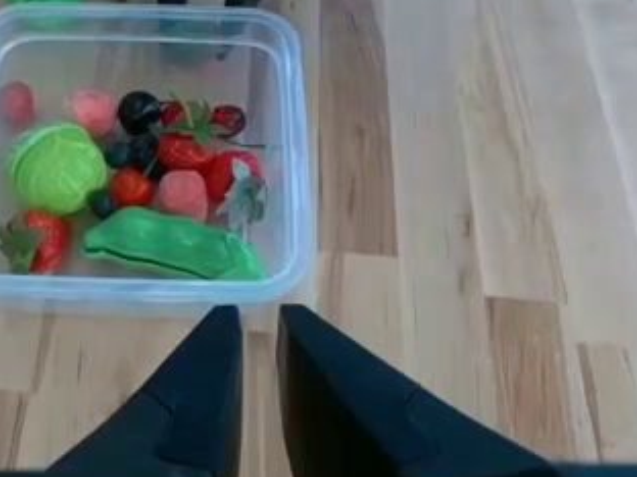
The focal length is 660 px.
**Question:** From the viewpoint of this shot, is the spot at (507, 133) under 25 cm away? Yes or no?
**Answer:** no

**Question:** I'd like the distance from the camera to the spot at (629, 300).
**Answer:** approximately 37.8 cm

**Question:** Tell me the distance from the viewpoint to the spot at (497, 194).
**Answer:** approximately 39.9 cm

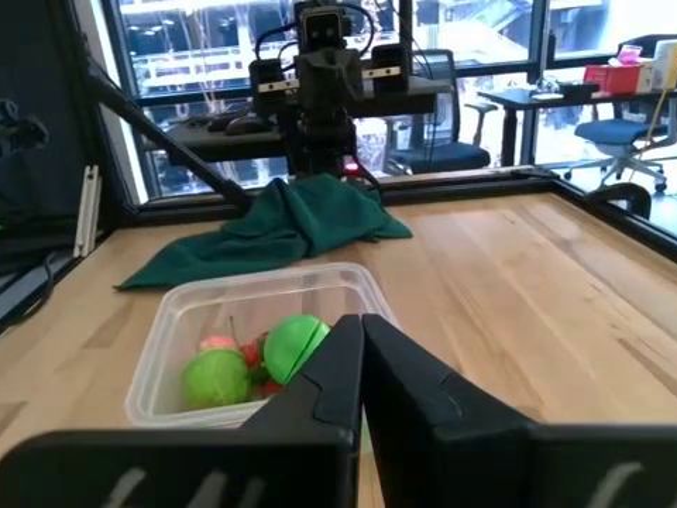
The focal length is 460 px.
**Question:** From the viewpoint of this shot, is the spot at (117, 409) under 19 cm away? Yes or no?
**Answer:** no

**Question:** I'd like the distance from the camera to the spot at (329, 278).
**Answer:** approximately 41.1 cm

**Question:** Tell me the distance from the viewpoint to the spot at (665, 179).
**Answer:** approximately 331.8 cm

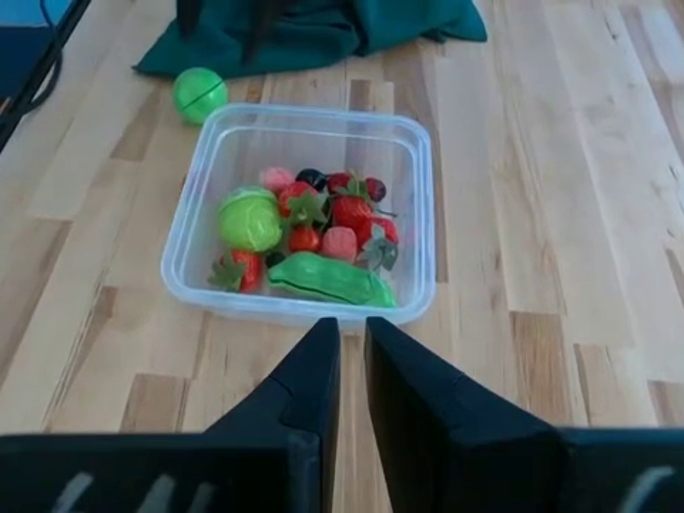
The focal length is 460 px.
**Question:** From the viewpoint of this shot, is the spot at (539, 299) under 20 cm away? Yes or no?
**Answer:** no

**Question:** I'd like the distance from the camera to the spot at (669, 337).
**Answer:** approximately 35.1 cm

**Question:** Tell me the distance from the viewpoint to the spot at (327, 34).
**Answer:** approximately 48.0 cm

